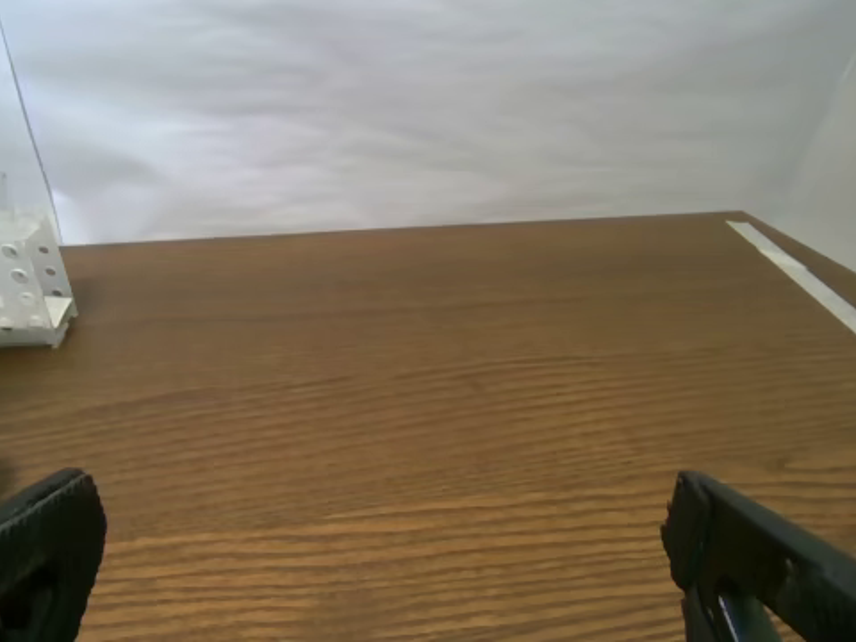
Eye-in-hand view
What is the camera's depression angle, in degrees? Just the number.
32
